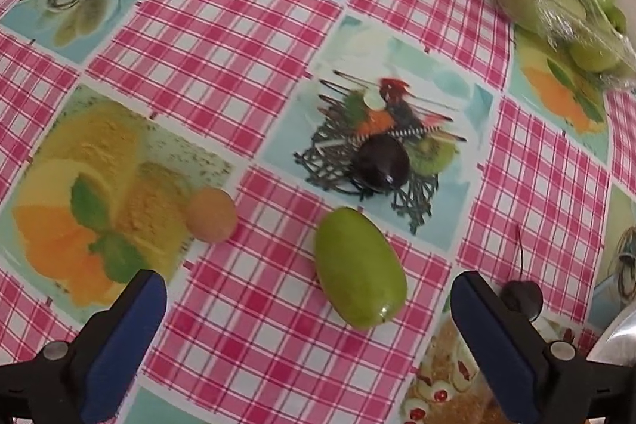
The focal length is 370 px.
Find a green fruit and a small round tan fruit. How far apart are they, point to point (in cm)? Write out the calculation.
Green fruit: pixel (362, 278), depth ~ 14.8 cm
Small round tan fruit: pixel (210, 211), depth ~ 16.1 cm
Offset in the image plane ~ 7.2 cm
Depth offset = 16.1 - 14.8 = 1.3 cm
Total distance = sqrt(offset in the image plane**2 + depth offset**2) = sqrt(7.2**2 + 1.3**2) = 7.3 cm
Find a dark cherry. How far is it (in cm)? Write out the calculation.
Location: (382, 163)
Opposite edges: (352, 158), (410, 168)
Apparent size = sqrt((410 - 352)**2 + (168 - 158)**2) = 59 px
Physical size ~ 3.0 cm
Distance from the camera = focal length * physical size / apparent size = 370 * 3.0 / 59 = 18.8 cm
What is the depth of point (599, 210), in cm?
21.2
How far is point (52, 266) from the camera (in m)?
0.157
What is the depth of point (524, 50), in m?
0.246
